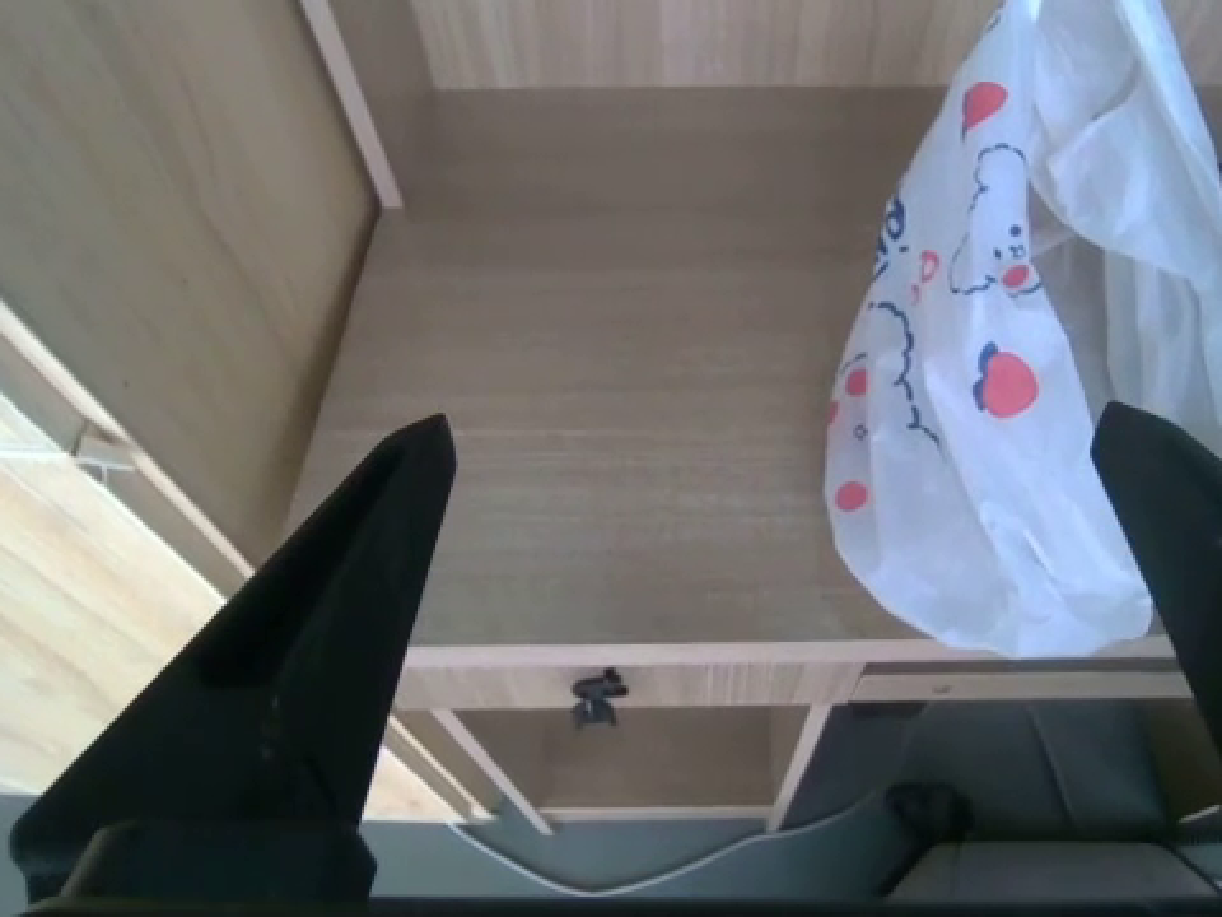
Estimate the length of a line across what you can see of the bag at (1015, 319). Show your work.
True span ≈ 25.3 cm
Endpoints: (939, 117), (1135, 634)
Span in the image = √((1135 − 939)² + (634 − 117)²) = 553 px
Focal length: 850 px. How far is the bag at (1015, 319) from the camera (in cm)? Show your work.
Depth = focal length × true span ÷ span in the image = 850 × 25.3 ÷ 553 = 38.9 cm
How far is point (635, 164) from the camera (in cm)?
63.3
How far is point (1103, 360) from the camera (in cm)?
52.0
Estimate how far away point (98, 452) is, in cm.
36.4
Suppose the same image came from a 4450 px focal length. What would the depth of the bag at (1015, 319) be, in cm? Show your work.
Depth = focal length × true span ÷ span in the image = 4450 × 25.3 ÷ 553 = 203.6 cm
